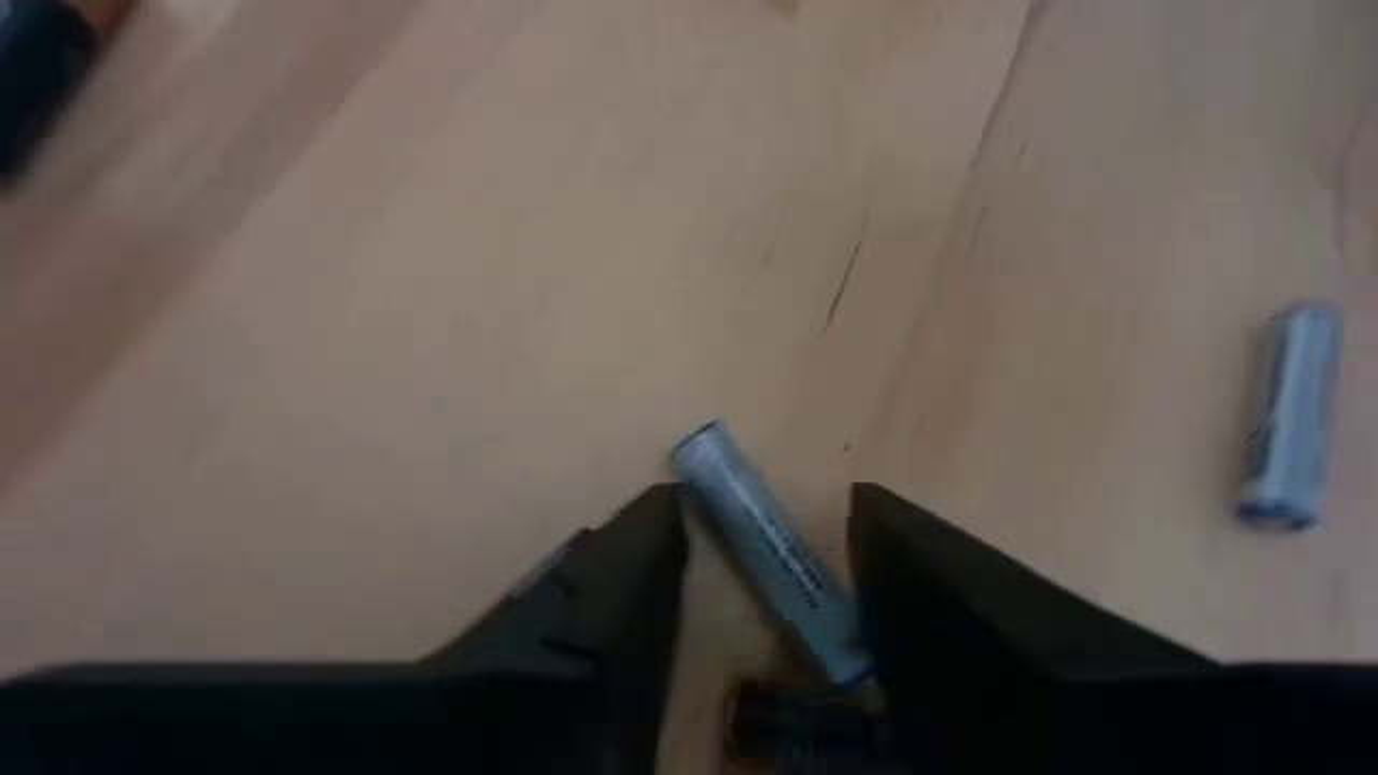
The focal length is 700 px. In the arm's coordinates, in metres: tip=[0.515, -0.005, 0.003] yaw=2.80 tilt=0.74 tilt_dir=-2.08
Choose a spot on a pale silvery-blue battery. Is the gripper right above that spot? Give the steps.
Pale silvery-blue battery: pixel (765, 547)
Going straight down, the gripper lands at: (758, 515)
Gap right in the image ~ -0.003 m
Gap up in the image ~ -0.007 m
Image right, in the arm's axes = (cos(yaw), sin(yaw)) = (cos(2.80), sin(2.80)) = (-0.942, 0.335)
Image up, in the arm's axes = (-sin(yaw), cos(yaw)) = (-0.335, -0.942)
Move = gap right * image right + gap up * image up = -0.003 * (-0.942, 0.335) + (-0.007) * (-0.335, -0.942) = (0.005, 0.006) m
New position = tip + move = (0.515, -0.005) + (0.005, 0.006) = (0.520, 0.001) m
Length of the move = sqrt(0.005**2 + 0.006**2) = 0.008 m
Lined up (within 0.02 m)? 0.008 < 0.02, so yes
